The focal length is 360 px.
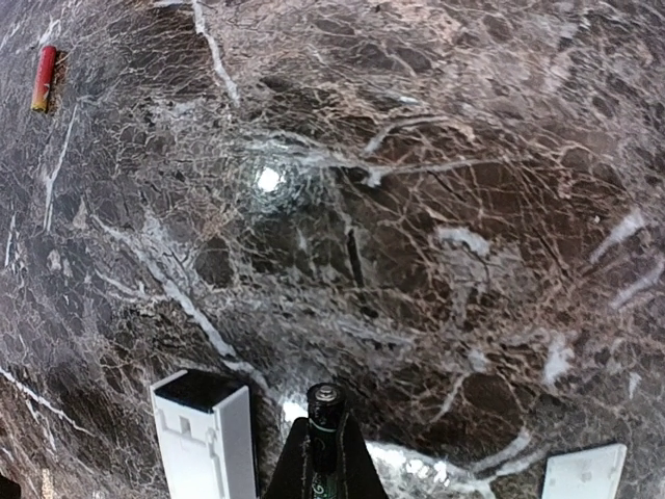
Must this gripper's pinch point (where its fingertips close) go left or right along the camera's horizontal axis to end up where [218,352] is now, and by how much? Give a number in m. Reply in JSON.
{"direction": "left", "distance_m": 0.037}

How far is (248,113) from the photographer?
0.369 ft

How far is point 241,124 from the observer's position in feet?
0.372

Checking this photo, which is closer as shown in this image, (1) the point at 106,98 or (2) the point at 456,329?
(2) the point at 456,329

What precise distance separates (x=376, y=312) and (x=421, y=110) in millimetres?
60

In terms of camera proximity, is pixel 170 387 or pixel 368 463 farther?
pixel 170 387

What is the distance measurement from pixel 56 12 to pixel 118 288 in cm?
20.7

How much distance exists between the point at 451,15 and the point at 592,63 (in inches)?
1.87

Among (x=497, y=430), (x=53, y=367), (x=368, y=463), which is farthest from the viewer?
(x=53, y=367)

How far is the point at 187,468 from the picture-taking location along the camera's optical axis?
0.098m

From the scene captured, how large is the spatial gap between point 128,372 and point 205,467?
0.066m

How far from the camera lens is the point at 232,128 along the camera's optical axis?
0.115 metres

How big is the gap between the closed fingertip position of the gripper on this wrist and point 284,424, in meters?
0.025

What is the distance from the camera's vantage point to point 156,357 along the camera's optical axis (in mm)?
130

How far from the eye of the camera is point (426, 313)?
3.83 inches

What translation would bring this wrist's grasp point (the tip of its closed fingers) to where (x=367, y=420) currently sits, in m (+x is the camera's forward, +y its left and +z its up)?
(0.010, -0.014, -0.002)

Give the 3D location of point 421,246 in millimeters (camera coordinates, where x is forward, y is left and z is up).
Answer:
(97, -28, 1)

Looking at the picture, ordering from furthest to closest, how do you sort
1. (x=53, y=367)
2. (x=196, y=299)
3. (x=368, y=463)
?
1. (x=53, y=367)
2. (x=196, y=299)
3. (x=368, y=463)

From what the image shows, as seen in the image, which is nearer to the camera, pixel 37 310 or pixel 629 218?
pixel 629 218

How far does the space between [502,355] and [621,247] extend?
0.048 m

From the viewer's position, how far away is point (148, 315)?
5.12 inches

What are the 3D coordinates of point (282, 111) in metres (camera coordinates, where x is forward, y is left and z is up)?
(0.109, 0.013, 0.045)

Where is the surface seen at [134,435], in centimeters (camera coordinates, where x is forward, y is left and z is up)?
(13.9, 9.1, -8.9)

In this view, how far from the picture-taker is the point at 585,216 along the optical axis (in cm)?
8.2

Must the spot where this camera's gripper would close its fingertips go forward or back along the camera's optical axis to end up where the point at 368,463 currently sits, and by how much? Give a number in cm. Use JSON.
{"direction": "back", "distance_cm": 2.5}

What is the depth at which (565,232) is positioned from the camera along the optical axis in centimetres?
8.4
